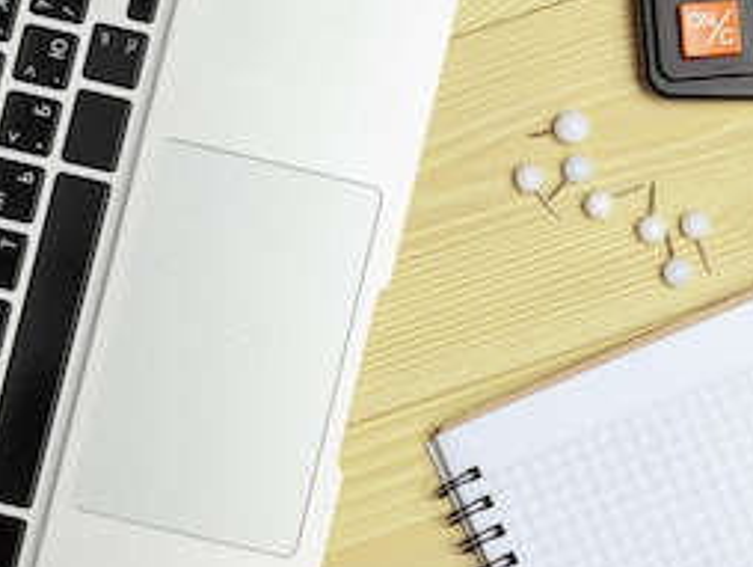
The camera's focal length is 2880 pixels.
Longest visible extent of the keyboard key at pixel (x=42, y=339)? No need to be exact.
9 cm.
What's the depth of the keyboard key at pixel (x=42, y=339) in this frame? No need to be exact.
78 cm.
